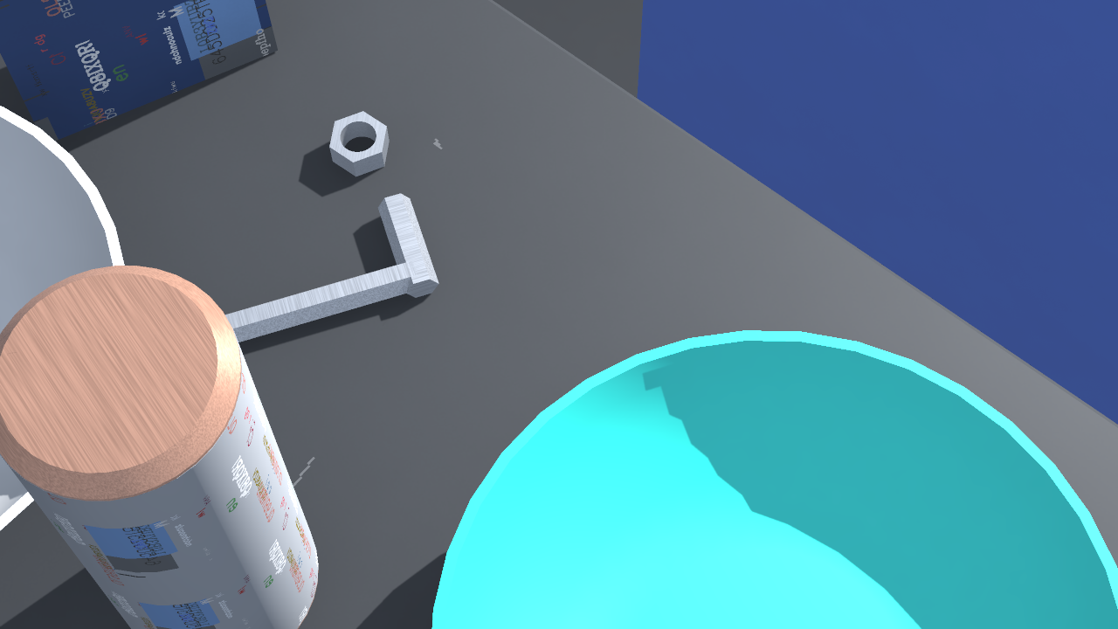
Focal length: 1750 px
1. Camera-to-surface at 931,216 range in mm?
1022mm
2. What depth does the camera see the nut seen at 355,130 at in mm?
537mm
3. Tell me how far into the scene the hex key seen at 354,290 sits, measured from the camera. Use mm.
507mm
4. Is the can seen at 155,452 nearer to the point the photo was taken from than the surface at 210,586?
yes
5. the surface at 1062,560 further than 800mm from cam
no
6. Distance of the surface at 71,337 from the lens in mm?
360mm
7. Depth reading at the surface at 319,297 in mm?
506mm
